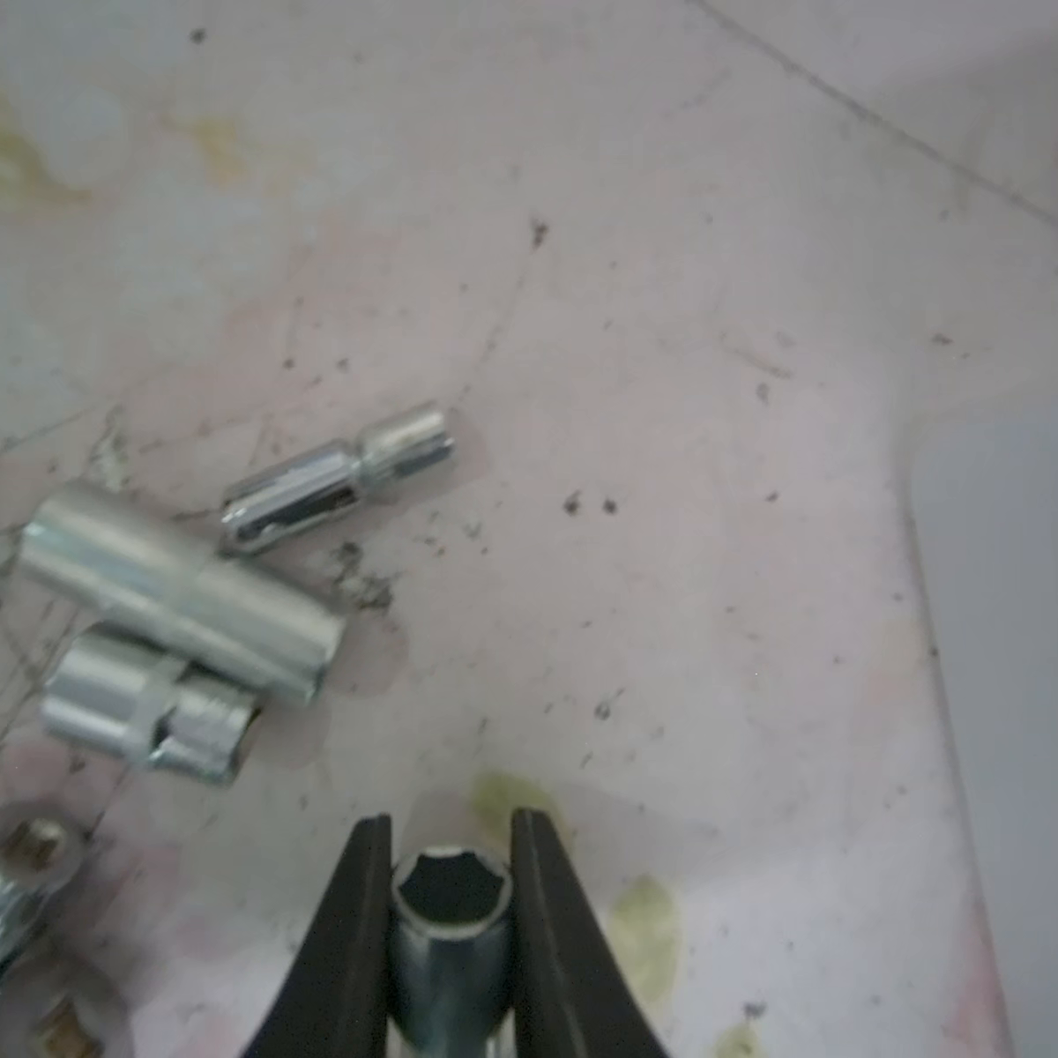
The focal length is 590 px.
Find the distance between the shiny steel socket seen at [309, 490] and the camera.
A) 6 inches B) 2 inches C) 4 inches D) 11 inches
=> C
